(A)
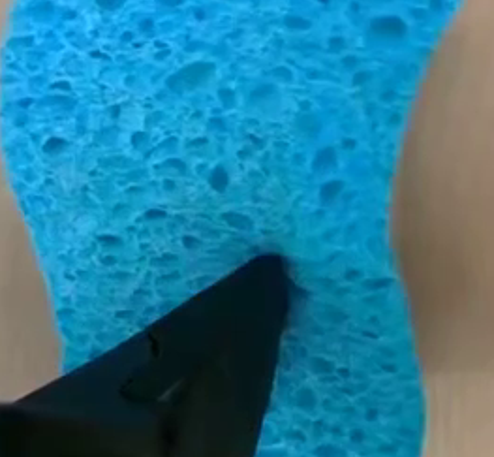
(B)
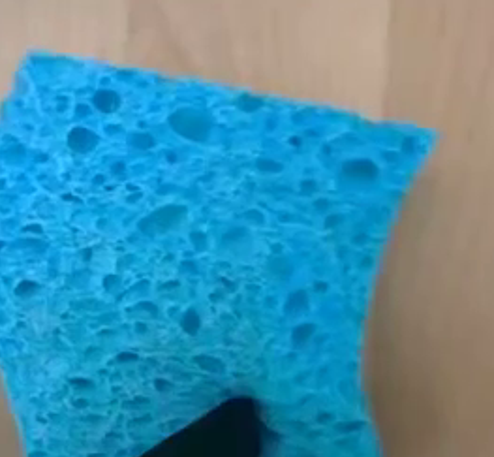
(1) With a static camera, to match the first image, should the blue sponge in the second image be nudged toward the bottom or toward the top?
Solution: Toward the top.
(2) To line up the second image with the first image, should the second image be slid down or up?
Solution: Up.
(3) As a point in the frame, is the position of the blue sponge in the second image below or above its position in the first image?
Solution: Below.
